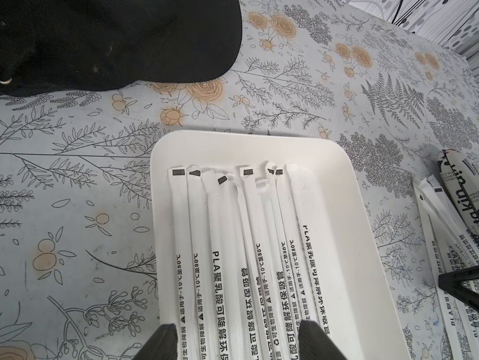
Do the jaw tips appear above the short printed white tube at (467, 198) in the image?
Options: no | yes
no
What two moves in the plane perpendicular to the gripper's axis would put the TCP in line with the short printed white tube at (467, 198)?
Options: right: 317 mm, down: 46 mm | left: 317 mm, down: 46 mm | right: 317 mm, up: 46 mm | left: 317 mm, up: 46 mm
right: 317 mm, down: 46 mm
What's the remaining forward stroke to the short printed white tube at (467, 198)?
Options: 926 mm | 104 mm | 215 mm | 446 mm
215 mm
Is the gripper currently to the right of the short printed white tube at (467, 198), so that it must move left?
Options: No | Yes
No
